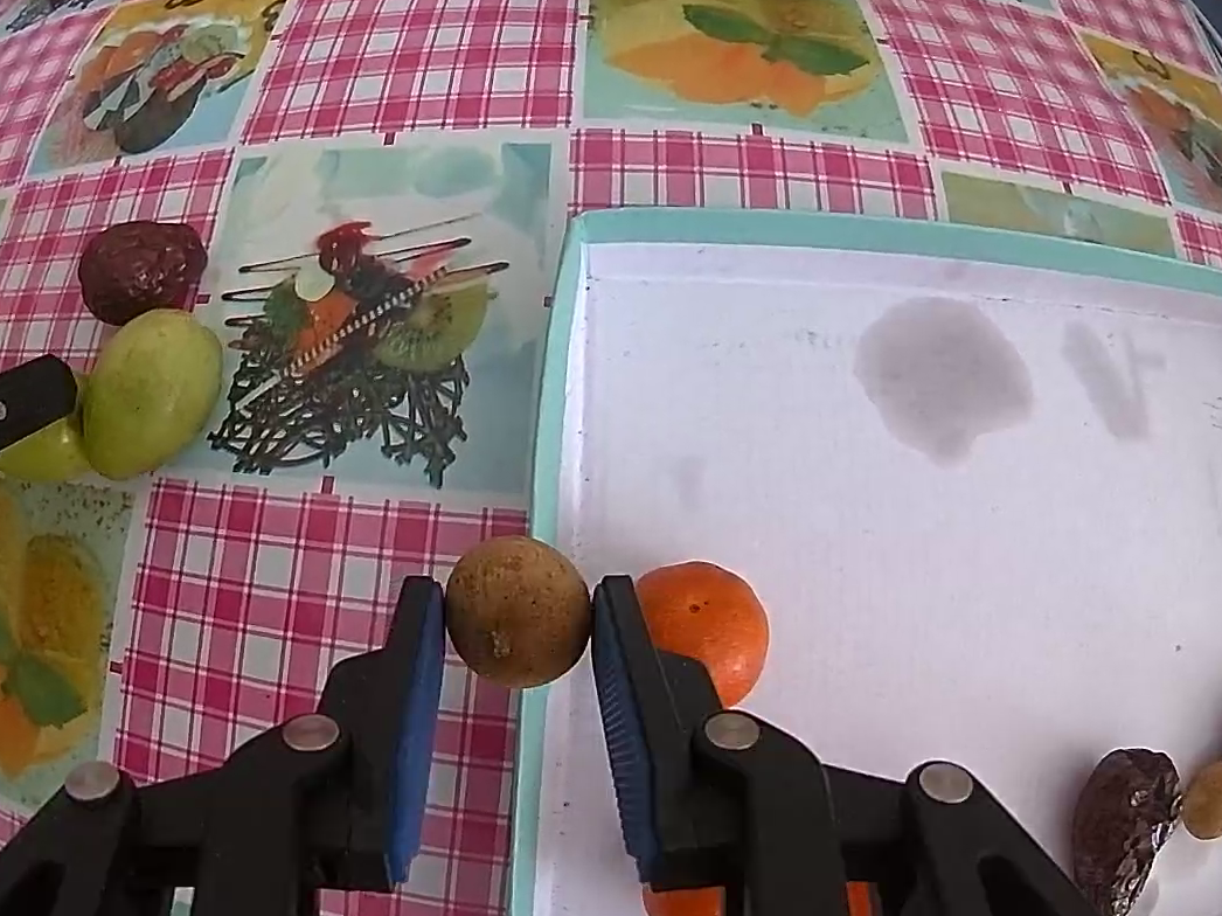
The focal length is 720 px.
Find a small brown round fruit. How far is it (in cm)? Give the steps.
Location: (515, 594)
Endpoints: (518, 536), (518, 686)
Size in pixels = 686 - 536 = 150 px
Actual size: about 2.6 cm
Depth = focal length * actual size / size in pixels = 720 * 2.6 / 150 = 12.5 cm
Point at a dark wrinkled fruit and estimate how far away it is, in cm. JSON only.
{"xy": [133, 266], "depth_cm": 20.7}
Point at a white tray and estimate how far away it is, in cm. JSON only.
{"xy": [1048, 594], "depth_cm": 15.9}
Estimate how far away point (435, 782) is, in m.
0.17
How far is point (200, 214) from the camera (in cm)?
23.9
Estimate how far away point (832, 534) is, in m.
0.17
